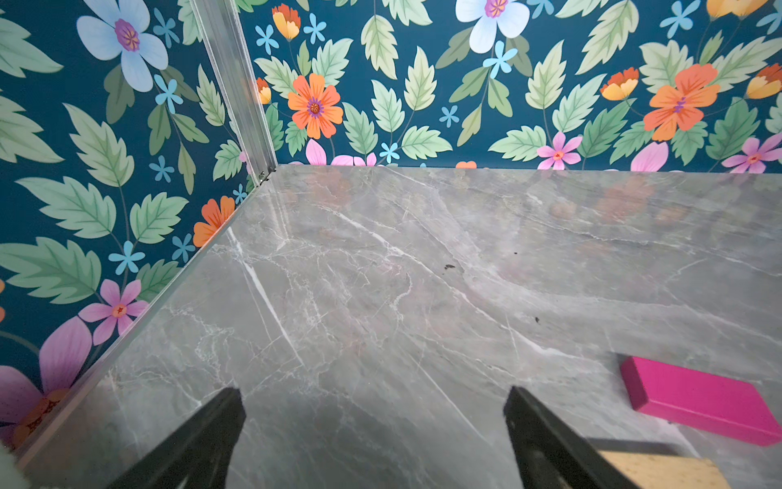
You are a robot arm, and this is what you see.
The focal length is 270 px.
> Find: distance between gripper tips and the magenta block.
19.1 centimeters.
